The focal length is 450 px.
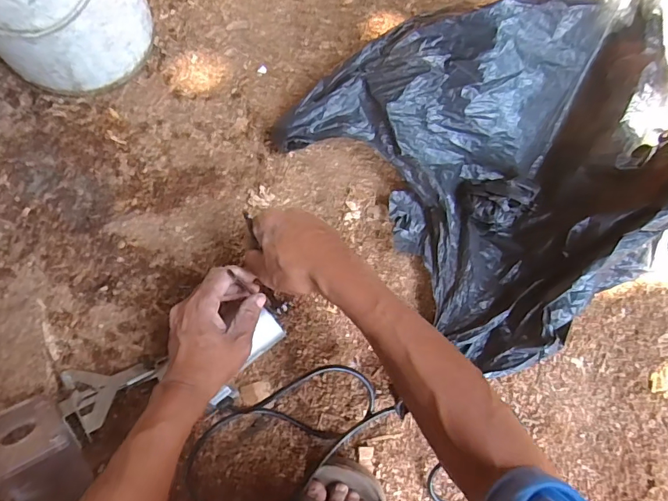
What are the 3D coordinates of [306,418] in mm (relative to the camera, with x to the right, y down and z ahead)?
(-34, 214, 556)

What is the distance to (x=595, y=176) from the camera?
0.525 meters

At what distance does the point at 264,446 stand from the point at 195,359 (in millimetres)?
189

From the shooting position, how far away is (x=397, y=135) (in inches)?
21.14

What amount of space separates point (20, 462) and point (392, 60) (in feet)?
1.855

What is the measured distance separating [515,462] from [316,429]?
29.8 cm

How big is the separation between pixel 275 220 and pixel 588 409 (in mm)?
486

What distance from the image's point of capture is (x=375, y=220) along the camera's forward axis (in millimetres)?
583

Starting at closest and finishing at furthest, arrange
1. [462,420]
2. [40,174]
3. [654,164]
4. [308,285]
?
[462,420] → [308,285] → [654,164] → [40,174]

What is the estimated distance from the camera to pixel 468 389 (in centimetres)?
34.4

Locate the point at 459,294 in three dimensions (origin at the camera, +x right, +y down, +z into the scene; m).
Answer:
(0.158, 0.056, 0.546)

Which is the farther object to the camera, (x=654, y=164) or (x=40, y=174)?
(x=40, y=174)

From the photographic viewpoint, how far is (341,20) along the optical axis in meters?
0.604

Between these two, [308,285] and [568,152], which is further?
[568,152]

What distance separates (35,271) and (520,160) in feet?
1.973

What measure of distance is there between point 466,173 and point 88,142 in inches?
18.30

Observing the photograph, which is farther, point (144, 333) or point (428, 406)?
point (144, 333)

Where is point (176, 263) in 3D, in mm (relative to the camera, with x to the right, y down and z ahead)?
(-192, 18, 554)

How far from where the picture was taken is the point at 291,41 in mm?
593

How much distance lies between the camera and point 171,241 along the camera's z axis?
557 millimetres

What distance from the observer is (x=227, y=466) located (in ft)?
1.763

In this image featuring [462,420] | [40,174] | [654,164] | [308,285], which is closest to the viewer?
[462,420]

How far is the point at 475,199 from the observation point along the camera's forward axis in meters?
0.554
